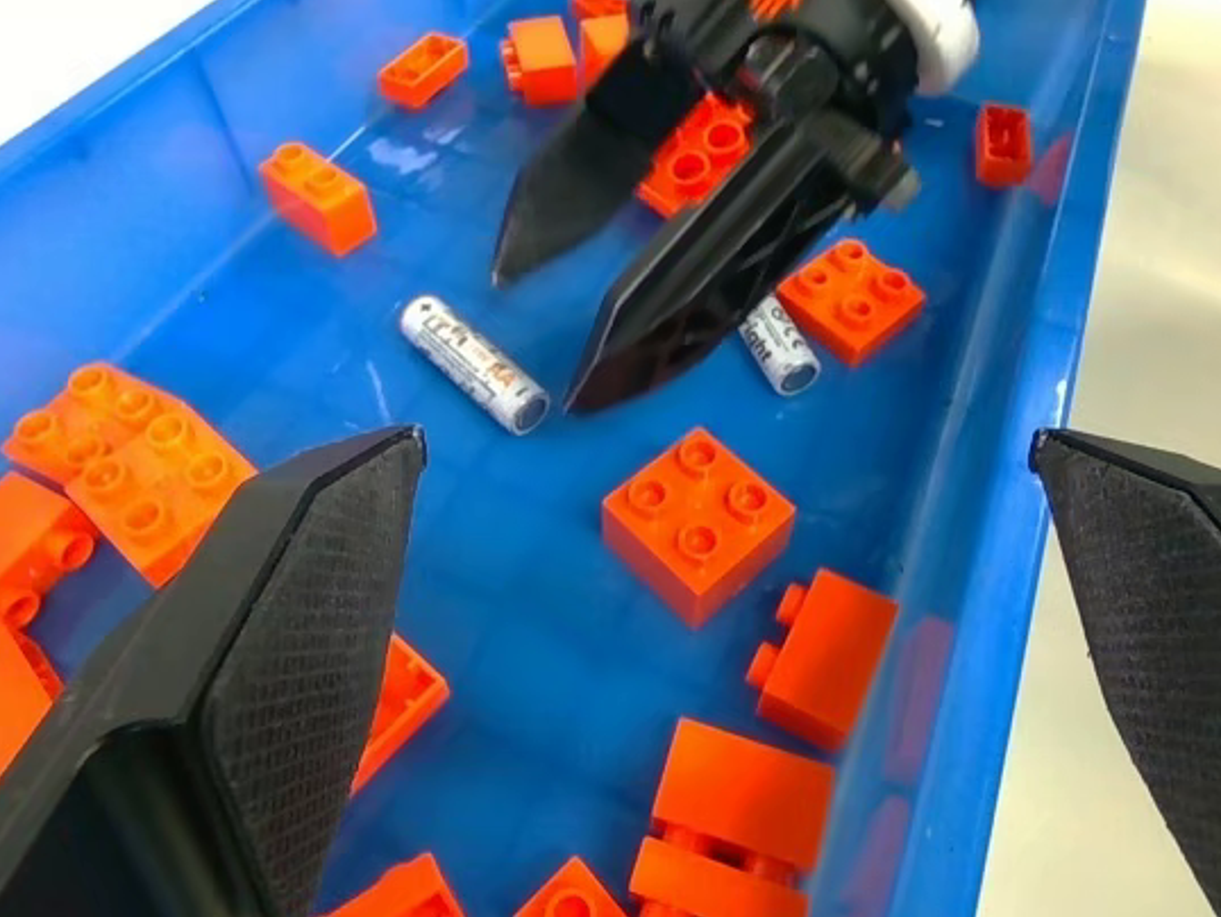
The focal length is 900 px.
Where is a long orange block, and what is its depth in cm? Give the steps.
Position in the image: (813, 682)
Endpoints: (786, 729), (856, 583)
Span in the image = √((856 − 786)² + (729 − 583)²) = 162 px
Actual span ≈ 3.2 cm
Distance = focal length × actual span ÷ span in the image = 900 × 3.2 ÷ 162 = 17.8 cm
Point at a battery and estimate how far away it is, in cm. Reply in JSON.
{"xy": [434, 330], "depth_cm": 23.3}
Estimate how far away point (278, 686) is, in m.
0.066
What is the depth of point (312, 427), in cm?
22.7
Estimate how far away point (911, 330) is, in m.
0.246
